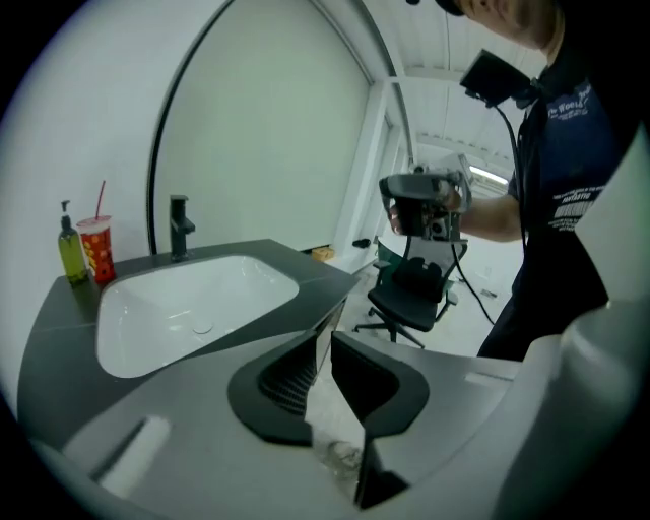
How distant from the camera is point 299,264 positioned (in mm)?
514

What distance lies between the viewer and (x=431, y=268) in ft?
3.749

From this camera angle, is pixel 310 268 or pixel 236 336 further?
pixel 310 268

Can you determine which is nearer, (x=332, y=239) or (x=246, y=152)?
(x=246, y=152)

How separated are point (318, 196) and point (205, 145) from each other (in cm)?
84.5

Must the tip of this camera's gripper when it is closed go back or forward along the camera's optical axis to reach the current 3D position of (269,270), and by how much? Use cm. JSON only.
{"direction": "forward", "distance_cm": 34.0}

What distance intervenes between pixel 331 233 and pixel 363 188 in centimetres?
57.0

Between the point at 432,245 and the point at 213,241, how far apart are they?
1.522 m

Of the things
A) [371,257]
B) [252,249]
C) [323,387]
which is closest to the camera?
[252,249]

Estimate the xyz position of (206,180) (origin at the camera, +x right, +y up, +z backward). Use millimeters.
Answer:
(-485, 322, -505)

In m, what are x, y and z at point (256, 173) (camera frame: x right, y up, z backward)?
(-0.340, 0.428, -0.683)

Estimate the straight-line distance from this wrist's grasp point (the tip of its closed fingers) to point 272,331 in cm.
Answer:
17.0

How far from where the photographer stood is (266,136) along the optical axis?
0.632m

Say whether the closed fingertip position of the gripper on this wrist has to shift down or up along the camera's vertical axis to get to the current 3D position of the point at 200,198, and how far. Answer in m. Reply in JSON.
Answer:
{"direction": "up", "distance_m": 0.300}

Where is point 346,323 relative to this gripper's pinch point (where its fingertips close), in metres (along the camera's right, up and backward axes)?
(0.202, -0.548, -1.218)

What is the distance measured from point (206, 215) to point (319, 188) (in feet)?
2.702

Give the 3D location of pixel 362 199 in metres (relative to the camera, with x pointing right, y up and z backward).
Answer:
(0.405, 0.617, -1.542)

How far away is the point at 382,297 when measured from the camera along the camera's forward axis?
1.061 meters

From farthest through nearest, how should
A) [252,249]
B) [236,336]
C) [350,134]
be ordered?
1. [350,134]
2. [252,249]
3. [236,336]

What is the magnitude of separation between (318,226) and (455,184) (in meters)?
1.186

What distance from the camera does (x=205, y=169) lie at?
18.98 inches

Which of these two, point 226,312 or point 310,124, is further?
point 310,124

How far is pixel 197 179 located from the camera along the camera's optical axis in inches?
18.62

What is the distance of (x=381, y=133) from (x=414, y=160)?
6.404 ft

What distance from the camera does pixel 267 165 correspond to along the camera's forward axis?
0.713m

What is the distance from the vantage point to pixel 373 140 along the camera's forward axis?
127.9 centimetres

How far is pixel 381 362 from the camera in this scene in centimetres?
6.6
